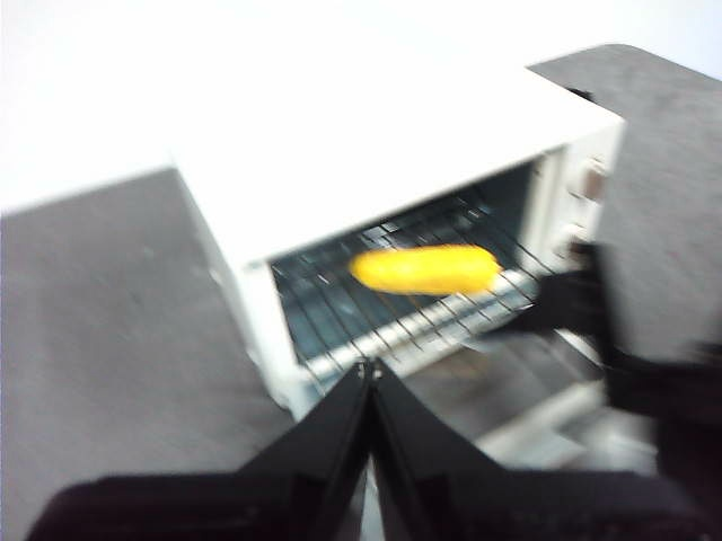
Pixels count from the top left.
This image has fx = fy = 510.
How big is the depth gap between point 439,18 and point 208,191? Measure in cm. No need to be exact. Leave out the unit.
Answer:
47
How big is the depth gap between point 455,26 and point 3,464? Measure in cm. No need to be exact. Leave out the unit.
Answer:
43
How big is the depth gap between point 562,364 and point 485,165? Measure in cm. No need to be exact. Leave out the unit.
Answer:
10
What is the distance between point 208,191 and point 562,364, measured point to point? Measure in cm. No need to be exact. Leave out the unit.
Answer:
36
